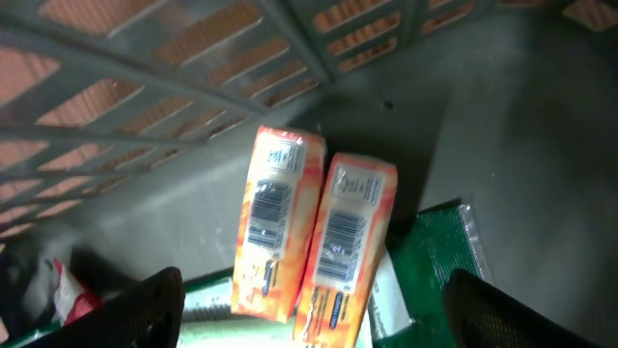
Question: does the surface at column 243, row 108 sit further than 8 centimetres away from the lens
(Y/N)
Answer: Y

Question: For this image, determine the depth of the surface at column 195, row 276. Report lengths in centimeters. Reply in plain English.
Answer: Depth: 19.0 centimetres.

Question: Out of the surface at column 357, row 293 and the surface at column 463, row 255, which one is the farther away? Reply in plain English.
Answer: I'd go with the surface at column 463, row 255.

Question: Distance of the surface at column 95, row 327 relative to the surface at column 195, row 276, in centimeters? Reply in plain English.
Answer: They're about 13.5 centimetres apart.

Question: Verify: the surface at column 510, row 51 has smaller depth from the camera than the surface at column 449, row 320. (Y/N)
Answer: N

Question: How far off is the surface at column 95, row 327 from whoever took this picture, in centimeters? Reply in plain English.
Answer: Depth: 6.1 centimetres.

